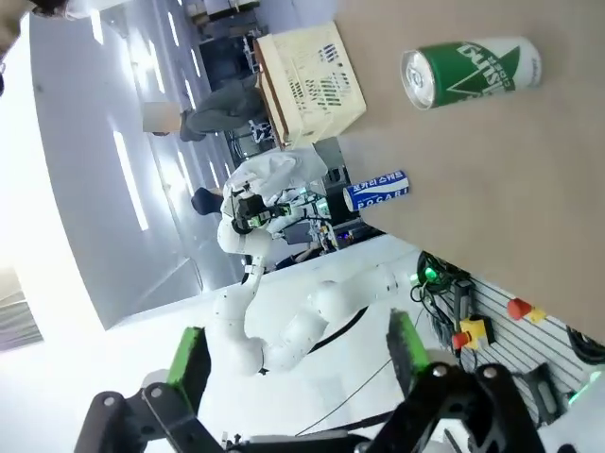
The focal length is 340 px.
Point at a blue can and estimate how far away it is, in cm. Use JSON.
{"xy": [389, 186], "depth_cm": 67.0}
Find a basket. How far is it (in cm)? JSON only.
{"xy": [314, 98], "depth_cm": 74.1}
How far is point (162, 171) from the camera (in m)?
4.152
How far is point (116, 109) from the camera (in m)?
3.157
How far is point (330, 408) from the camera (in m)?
2.181
